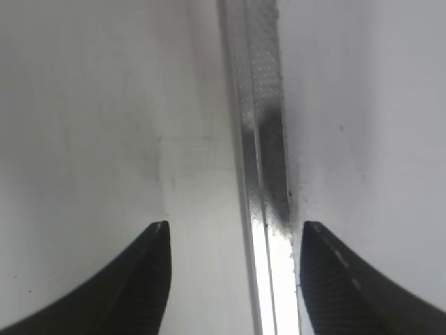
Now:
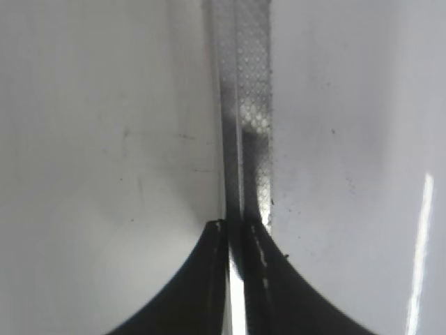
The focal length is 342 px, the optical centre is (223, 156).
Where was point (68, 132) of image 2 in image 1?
[117, 139]
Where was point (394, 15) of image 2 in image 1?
[383, 28]
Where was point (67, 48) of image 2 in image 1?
[116, 71]
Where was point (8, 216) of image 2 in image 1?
[69, 209]
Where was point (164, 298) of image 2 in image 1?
on the gripper
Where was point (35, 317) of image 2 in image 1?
hidden
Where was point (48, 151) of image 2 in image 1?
[101, 154]
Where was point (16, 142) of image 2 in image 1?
[76, 148]
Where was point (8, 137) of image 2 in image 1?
[70, 144]
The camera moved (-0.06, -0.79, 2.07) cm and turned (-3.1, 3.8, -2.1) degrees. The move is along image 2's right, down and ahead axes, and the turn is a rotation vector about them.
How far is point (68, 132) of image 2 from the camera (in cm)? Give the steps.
Same point in image 1: (117, 139)
Lens distortion: small
Corrected for the turn = (117, 139) rotated by (3.1, -3.8, 2.1) degrees = (92, 115)
Shift in x = 92 − 68 = 24 px
Pixels from centre = 92 − 223 = -131 px
Depth = (focal length × move right − pixels from centre × move ahead) ÷ shift = (342 × (-0.06) − (-131) × 2.07) ÷ 24 = (-20.52 − (-271.17)) ÷ 24 = 250.65 ÷ 24 = 10.4 cm
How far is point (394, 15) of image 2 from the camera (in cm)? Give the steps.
Same point in image 1: (383, 28)
Lens distortion: small
Corrected for the turn = (383, 28) rotated by (3.1, -3.8, 2.1) degrees = (364, 16)
Shift in x = 364 − 394 = -30 px
Pixels from centre = 364 − 223 = 141 px
Depth = (focal length × move right − pixels from centre × move ahead) ÷ shift = (342 × (-0.06) − 141 × 2.07) ÷ (-30) = (-20.52 − 291.87) ÷ (-30) = -312.39 ÷ (-30) = 10.4 cm
